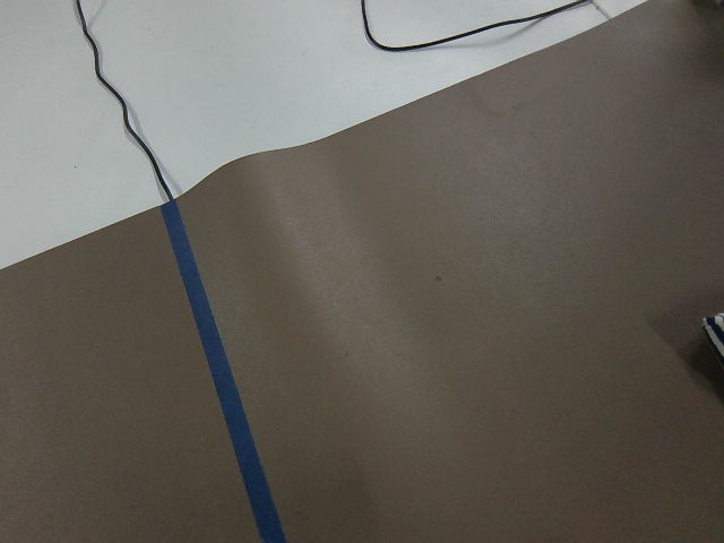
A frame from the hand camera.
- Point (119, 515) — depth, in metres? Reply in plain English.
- From where the picture was taken, point (119, 515) is about 0.241 m away.
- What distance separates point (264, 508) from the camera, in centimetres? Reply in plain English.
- Point (264, 508) has a depth from the camera of 23.5 cm.
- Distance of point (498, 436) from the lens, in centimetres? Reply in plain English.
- In this image, the depth of point (498, 436) is roughly 23.8 cm.
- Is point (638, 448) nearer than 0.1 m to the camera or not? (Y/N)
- N
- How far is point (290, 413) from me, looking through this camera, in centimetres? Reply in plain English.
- Measured from the camera, point (290, 413) is 25.2 cm away.
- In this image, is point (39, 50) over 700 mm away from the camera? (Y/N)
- N
